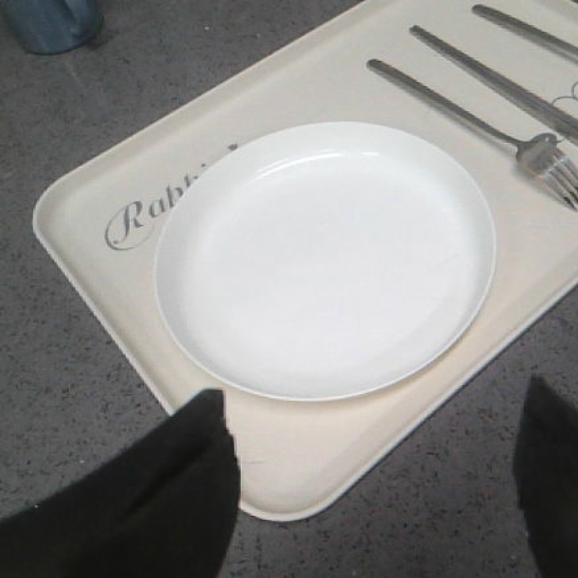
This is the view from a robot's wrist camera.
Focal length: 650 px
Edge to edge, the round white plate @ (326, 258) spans 18.1 cm.
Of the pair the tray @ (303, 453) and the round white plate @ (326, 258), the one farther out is the round white plate.
